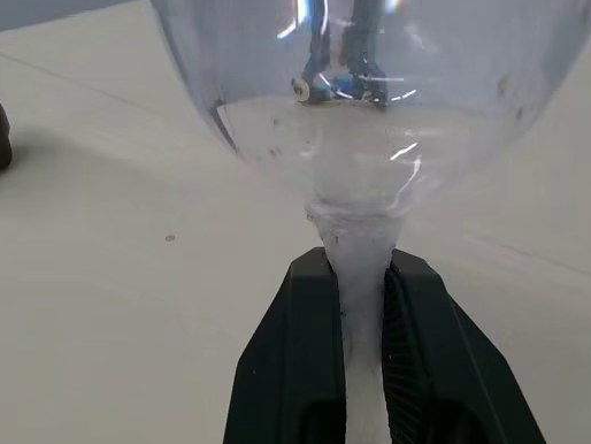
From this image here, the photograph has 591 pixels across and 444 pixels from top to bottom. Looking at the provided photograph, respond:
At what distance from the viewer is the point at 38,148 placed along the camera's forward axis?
0.305 m

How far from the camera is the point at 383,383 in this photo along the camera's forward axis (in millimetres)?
80

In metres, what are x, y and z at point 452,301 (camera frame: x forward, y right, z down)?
(0.073, 0.025, 0.013)

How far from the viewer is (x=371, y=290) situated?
0.267 ft

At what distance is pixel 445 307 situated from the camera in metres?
0.072

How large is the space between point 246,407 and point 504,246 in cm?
18.3

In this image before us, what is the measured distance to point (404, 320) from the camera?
0.070 meters

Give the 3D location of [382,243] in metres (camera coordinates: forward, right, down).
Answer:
(0.081, 0.016, 0.004)

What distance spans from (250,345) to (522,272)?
17.1 centimetres

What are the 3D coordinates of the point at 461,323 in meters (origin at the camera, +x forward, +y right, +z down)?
(0.069, 0.026, 0.016)

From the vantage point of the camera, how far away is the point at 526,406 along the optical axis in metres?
0.060

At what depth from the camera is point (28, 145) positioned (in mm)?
308

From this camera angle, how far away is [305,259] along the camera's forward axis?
0.086 metres

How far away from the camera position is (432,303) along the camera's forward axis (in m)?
0.072
